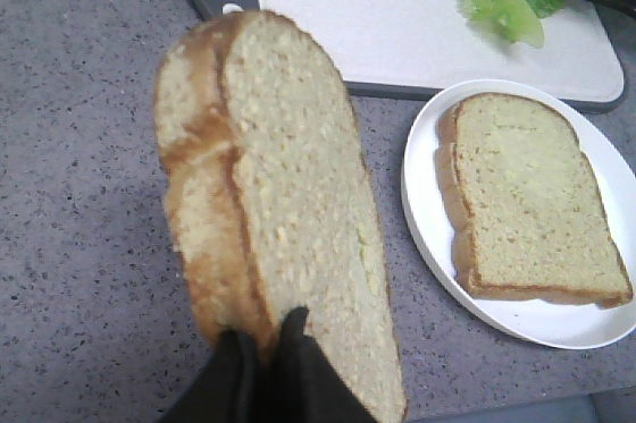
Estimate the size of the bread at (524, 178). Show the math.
Actual size ≈ 13.8 cm
Endpoints: (509, 95), (547, 299)
Apparent size = √((547 - 509)² + (299 - 95)²) = 208 px
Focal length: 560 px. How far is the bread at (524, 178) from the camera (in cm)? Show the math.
Depth = focal length · actual size / apparent size = 560 · 13.8 / 208 = 37.2 cm
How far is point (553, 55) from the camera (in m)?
0.432
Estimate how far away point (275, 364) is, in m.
0.116
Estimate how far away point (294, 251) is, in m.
0.132
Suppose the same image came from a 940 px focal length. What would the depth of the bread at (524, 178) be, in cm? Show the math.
Depth = focal length · actual size / apparent size = 940 · 13.8 / 208 = 62.4 cm
